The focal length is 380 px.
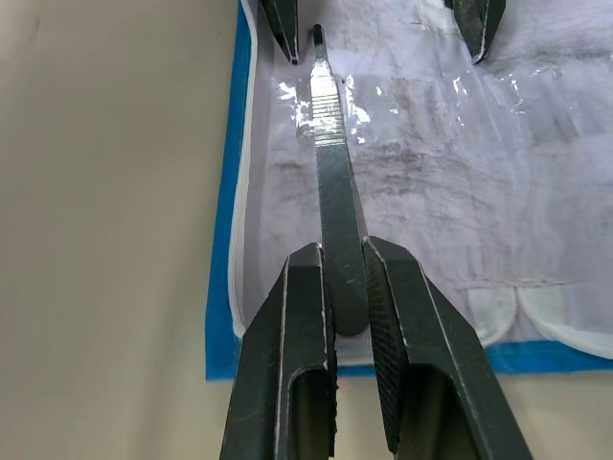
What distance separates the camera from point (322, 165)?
0.116 meters

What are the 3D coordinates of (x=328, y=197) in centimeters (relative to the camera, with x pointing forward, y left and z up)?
(10.9, -0.6, 0.8)

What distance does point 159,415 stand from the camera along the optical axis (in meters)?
0.101

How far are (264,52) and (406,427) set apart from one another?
132 millimetres

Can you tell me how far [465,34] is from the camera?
0.148m

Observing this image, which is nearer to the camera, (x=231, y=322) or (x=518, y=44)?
(x=231, y=322)

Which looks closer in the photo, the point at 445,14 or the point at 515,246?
the point at 515,246

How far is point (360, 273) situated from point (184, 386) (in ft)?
0.188

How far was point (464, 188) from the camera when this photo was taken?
0.118 m

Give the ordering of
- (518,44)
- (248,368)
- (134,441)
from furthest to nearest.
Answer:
(518,44), (134,441), (248,368)

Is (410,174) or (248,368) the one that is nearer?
(248,368)

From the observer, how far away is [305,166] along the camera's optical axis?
120 mm

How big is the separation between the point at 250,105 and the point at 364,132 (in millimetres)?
41

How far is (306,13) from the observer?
0.499 ft

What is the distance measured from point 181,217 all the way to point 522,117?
0.394ft

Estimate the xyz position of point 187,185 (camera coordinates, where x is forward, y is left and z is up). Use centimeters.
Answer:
(12.2, 3.9, 1.4)

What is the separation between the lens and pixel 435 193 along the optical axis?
0.116 m

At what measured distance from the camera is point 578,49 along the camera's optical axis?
138 mm

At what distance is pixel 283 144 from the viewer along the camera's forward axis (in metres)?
0.125

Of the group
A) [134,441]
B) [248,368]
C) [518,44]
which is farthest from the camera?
[518,44]

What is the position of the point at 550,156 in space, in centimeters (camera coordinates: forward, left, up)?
(12.1, -7.9, 2.3)

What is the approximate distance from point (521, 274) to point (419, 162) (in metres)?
0.045

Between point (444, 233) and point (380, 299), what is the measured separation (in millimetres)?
47
